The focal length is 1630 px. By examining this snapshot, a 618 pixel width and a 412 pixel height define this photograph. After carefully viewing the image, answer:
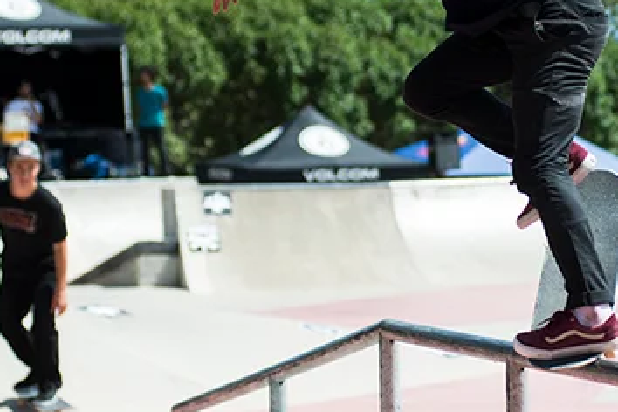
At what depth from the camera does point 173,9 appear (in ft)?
151

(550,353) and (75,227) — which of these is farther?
(75,227)

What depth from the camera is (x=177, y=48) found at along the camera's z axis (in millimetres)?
45151

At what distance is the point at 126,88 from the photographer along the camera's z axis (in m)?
25.1

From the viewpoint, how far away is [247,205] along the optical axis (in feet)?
62.2

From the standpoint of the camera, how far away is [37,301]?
11.0 metres

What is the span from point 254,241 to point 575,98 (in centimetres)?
1457

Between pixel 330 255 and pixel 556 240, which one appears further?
pixel 330 255

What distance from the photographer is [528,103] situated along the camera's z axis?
434cm

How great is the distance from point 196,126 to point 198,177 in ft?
68.9

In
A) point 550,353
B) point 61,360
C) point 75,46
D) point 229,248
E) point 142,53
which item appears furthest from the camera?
point 142,53

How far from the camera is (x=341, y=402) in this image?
11.9 metres

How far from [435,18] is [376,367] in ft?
125

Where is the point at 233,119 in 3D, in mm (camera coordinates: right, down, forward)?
(-2171, -2475, 46821)

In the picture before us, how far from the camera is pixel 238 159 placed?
2503cm

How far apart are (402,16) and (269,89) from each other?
228 inches

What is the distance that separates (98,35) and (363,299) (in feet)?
26.4

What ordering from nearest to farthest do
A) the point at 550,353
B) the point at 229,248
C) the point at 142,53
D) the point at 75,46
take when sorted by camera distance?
the point at 550,353
the point at 229,248
the point at 75,46
the point at 142,53

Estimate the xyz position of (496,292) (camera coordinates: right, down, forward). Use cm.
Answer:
(206, 95, 1778)

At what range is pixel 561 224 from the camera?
4299 millimetres

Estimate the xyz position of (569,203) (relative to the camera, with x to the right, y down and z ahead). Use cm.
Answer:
(70, -1, 431)

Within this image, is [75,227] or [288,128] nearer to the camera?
[75,227]

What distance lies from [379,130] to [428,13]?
5.17 m
